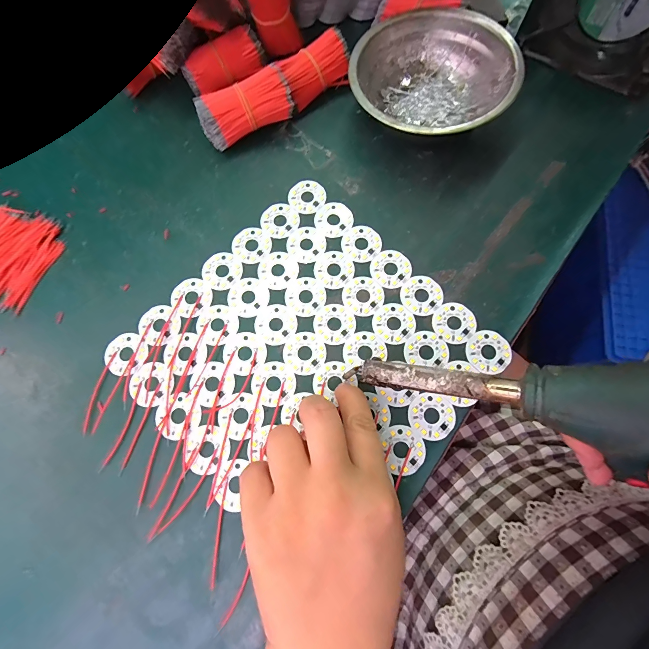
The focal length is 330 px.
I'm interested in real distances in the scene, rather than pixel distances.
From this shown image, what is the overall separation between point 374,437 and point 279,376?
8.3cm

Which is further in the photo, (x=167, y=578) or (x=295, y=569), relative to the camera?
(x=167, y=578)

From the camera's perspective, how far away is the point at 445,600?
0.803ft

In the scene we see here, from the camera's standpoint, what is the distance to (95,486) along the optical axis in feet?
0.715

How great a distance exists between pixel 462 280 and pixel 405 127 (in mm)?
120

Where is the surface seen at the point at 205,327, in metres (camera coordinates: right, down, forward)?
(-0.089, 0.002, 0.245)

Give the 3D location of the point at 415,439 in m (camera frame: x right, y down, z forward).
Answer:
(0.061, 0.077, 0.221)

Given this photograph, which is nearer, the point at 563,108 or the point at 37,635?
the point at 37,635

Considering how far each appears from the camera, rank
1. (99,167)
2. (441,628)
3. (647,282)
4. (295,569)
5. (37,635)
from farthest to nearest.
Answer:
(647,282)
(99,167)
(441,628)
(37,635)
(295,569)

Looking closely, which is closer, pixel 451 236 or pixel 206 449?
pixel 206 449

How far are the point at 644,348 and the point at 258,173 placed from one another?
2.789 ft

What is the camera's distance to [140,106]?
300 millimetres

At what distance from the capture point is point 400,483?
0.701 feet

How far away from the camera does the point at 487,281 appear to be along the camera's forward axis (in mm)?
251

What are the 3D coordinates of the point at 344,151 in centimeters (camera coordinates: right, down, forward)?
(1.7, -14.8, 28.0)

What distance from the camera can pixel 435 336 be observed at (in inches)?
9.39

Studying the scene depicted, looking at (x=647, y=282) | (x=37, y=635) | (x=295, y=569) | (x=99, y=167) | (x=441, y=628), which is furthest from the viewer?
(x=647, y=282)

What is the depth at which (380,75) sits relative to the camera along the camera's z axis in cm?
28.9

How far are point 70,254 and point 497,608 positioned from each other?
0.415 metres

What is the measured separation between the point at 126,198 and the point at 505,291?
31.4cm

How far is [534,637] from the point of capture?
207 mm

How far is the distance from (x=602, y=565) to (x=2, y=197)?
0.530 meters

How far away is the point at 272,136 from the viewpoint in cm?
28.9
